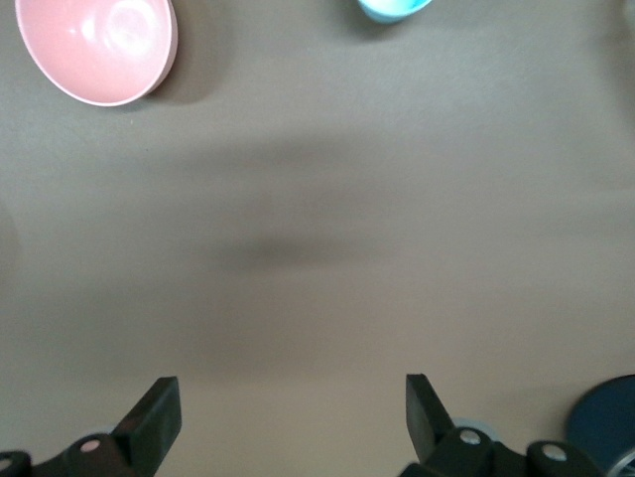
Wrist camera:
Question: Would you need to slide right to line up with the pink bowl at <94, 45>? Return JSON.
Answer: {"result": false}

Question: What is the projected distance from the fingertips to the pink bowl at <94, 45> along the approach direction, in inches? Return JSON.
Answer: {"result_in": 9.0}

